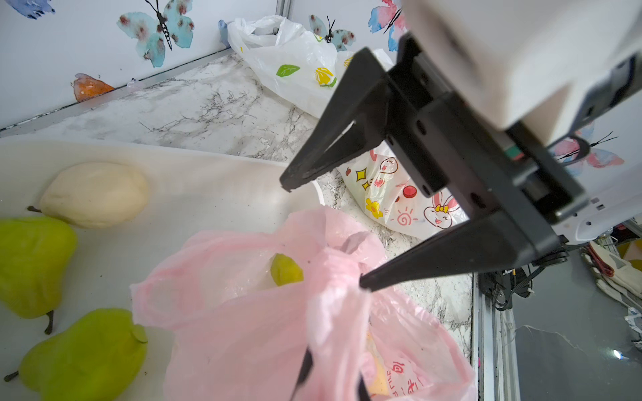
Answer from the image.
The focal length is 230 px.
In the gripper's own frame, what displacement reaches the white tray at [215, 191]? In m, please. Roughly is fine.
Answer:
Left 0.16 m, down 0.05 m, forward 0.25 m
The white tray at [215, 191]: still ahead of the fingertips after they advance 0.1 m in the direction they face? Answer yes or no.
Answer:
Yes
